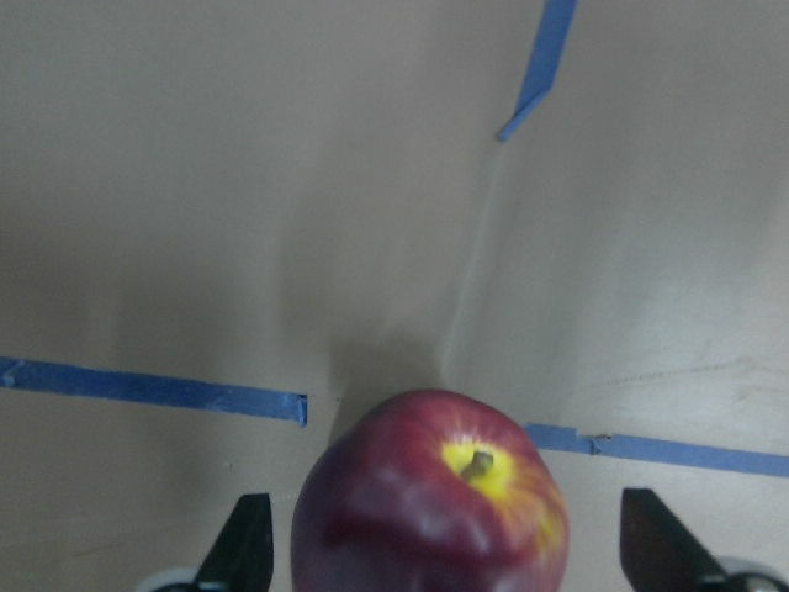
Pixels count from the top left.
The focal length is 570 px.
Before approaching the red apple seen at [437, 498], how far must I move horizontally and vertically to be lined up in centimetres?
left: 0.2 centimetres; up: 0.4 centimetres
